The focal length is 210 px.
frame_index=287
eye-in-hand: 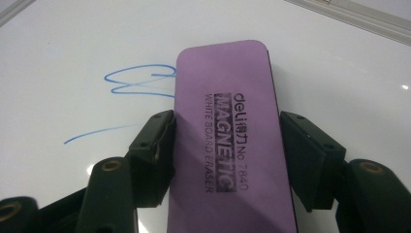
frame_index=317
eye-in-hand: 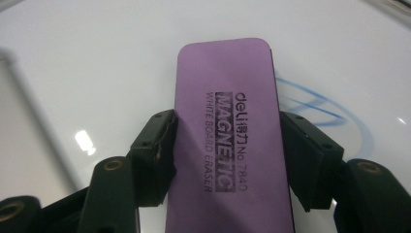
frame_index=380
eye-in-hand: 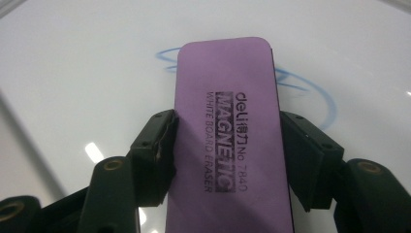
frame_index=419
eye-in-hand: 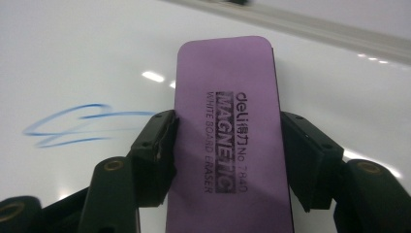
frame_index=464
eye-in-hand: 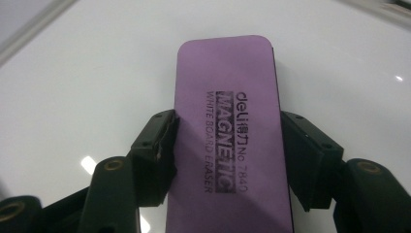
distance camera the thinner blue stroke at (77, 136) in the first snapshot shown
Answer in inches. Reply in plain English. The camera is 5.7 in from the thinner blue stroke at (77, 136) in the first snapshot shown.
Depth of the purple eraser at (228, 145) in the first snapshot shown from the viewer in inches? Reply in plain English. 3.3 in or so.
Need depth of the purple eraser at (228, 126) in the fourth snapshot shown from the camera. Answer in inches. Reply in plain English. About 3.3 in.
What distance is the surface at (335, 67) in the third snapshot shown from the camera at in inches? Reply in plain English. It's roughly 5.2 in from the lens.
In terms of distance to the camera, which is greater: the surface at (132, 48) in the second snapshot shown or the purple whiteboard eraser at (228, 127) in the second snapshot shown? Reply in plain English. It would be the surface at (132, 48) in the second snapshot shown.
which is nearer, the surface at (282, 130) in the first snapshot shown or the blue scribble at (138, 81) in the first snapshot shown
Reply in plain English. The closer one is the surface at (282, 130) in the first snapshot shown.
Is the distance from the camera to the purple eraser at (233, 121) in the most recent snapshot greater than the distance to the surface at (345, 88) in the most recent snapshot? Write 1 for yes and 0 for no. 0
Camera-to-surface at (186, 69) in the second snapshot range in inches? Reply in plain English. About 3.8 in from the camera.
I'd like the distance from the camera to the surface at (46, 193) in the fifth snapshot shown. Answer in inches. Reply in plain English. I'd say 5.0 in.
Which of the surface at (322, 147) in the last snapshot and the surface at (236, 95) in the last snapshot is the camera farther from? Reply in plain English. It's the surface at (236, 95) in the last snapshot.
